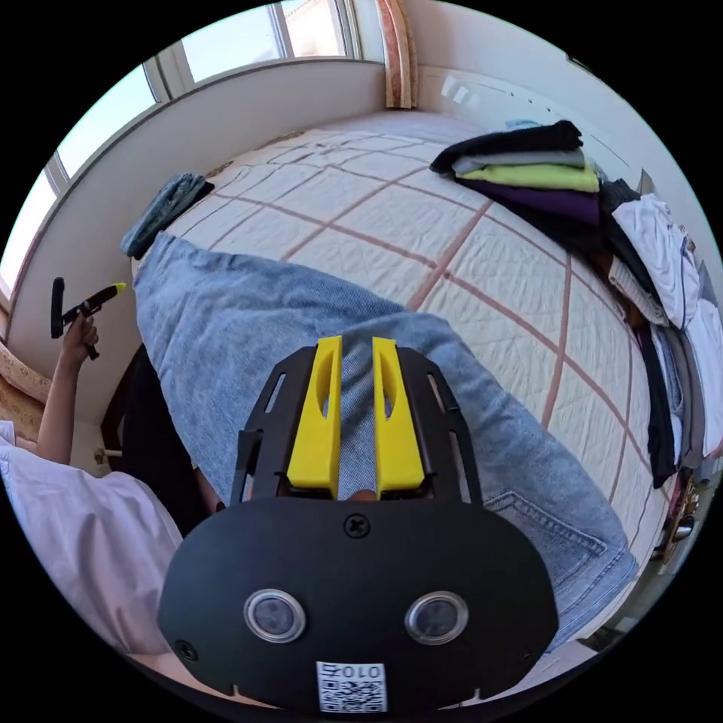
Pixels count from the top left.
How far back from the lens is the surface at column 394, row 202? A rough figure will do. Maybe 11 in.
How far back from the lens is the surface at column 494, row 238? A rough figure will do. Maybe 10 in.
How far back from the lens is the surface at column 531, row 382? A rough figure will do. Maybe 7 in.
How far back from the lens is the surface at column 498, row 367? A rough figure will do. Maybe 7 in.
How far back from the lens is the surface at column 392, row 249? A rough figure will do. Maybe 10 in.
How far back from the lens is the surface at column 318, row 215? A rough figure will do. Maybe 11 in.
